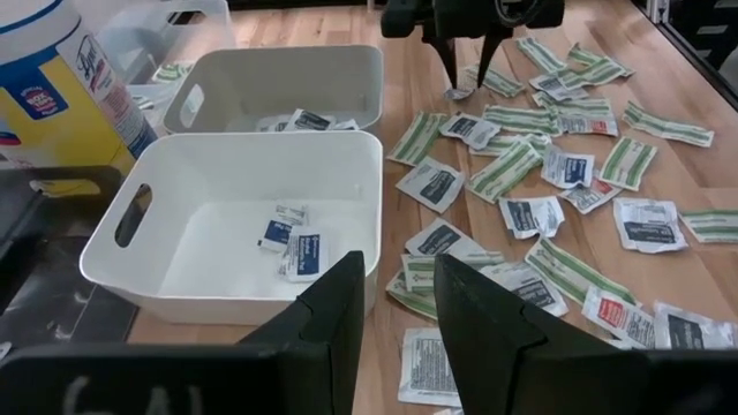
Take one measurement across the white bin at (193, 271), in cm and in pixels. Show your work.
True size ≈ 15.1 cm
Opposite edges: (230, 134), (233, 323)
Apparent size = √((233 − 230)² + (323 − 134)²) = 189 px
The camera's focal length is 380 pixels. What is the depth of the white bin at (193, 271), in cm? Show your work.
Distance = focal length × true size ÷ apparent size = 380 × 15.1 ÷ 189 = 30.4 cm
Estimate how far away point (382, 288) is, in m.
0.301
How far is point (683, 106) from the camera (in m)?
0.421
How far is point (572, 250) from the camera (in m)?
0.314
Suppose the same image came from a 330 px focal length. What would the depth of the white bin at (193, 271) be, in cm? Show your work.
Distance = focal length × true size ÷ apparent size = 330 × 15.1 ÷ 189 = 26.4 cm
